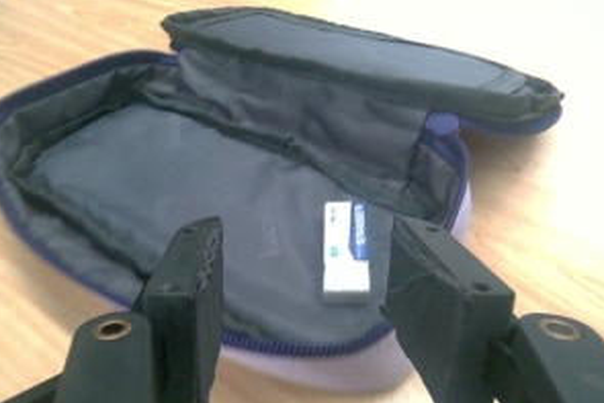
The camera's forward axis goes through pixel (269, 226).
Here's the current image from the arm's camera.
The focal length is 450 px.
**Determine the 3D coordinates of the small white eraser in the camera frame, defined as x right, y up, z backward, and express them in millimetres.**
(30, -10, -172)

